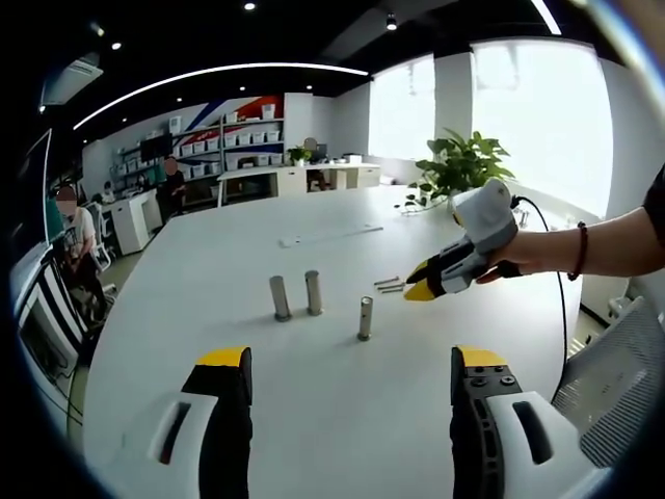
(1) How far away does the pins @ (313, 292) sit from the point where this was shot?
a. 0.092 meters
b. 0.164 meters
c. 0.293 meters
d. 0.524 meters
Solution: c
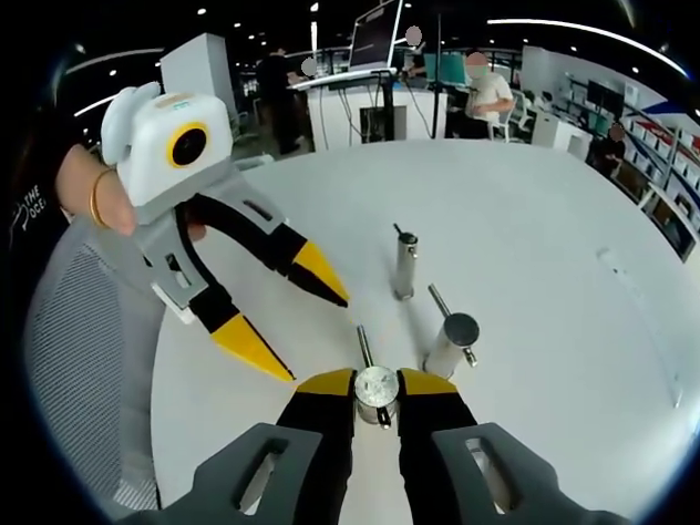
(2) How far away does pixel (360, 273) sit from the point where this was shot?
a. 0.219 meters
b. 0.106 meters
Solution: a
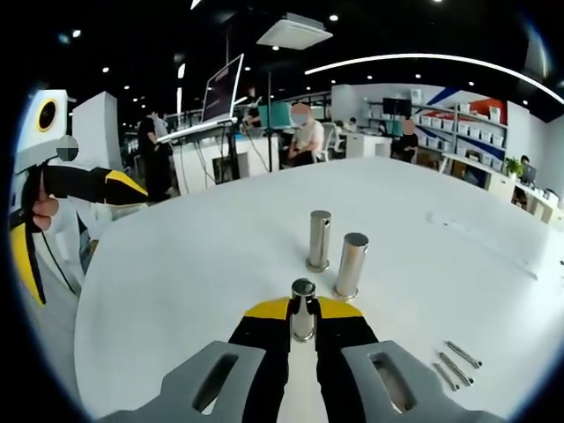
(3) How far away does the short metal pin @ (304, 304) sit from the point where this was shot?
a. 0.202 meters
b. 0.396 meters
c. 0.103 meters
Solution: c
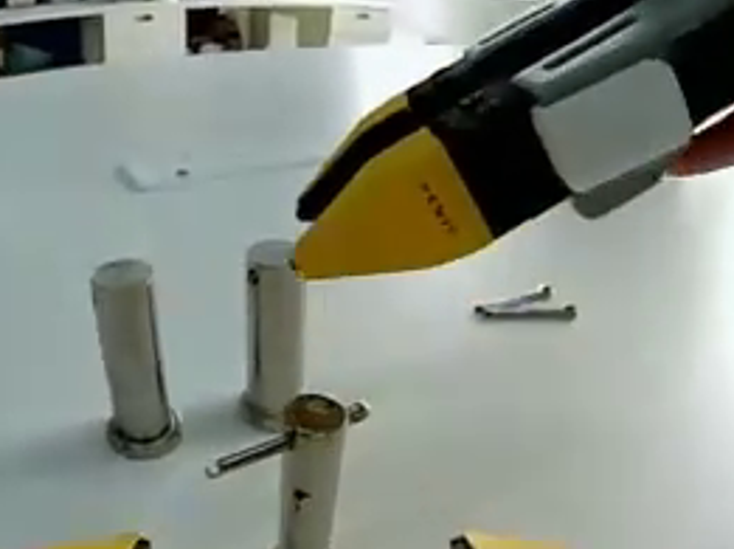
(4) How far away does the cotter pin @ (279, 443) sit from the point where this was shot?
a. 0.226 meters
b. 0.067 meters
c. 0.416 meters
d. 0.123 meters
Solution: d
